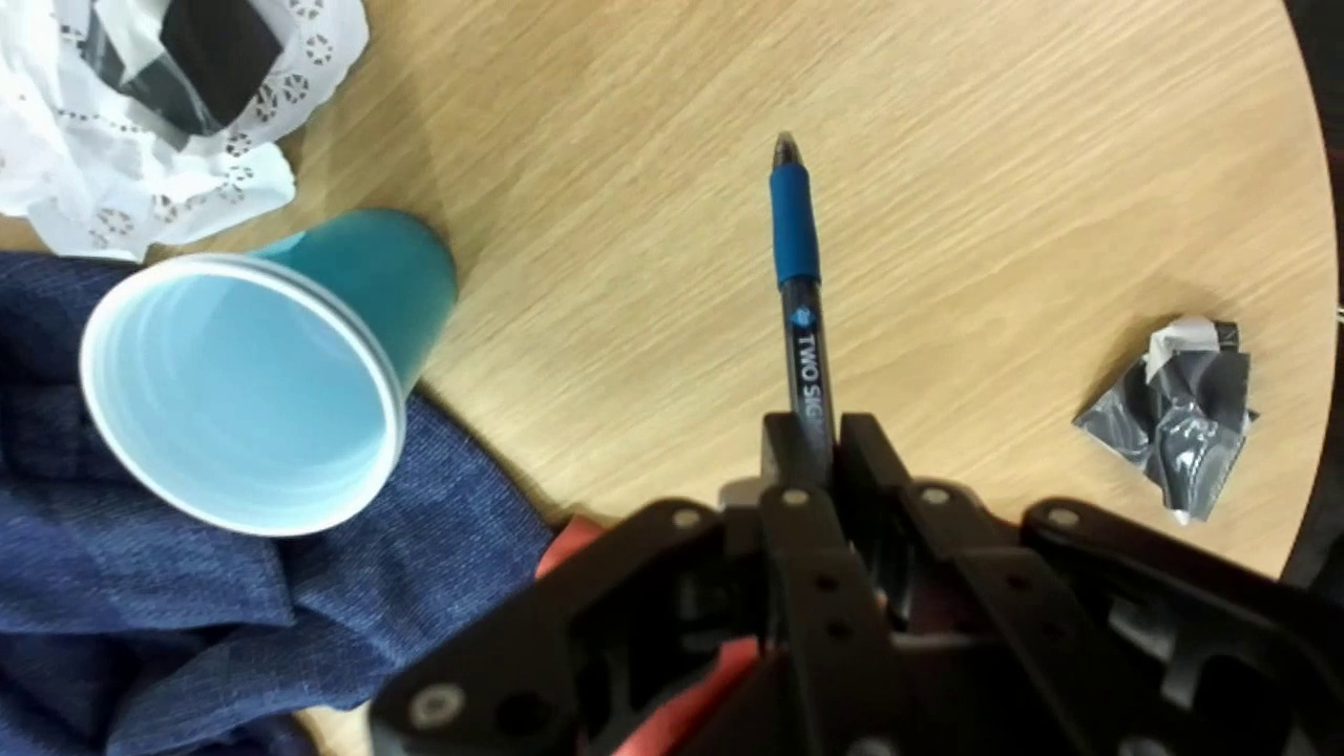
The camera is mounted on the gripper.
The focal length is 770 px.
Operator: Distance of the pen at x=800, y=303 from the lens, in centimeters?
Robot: 17.2 cm.
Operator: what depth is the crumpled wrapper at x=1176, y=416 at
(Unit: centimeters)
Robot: 33.4 cm.
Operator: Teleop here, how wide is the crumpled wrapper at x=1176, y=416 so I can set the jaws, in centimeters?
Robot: 6.6 cm.
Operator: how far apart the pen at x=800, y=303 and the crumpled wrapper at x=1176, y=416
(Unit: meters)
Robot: 0.250 m.
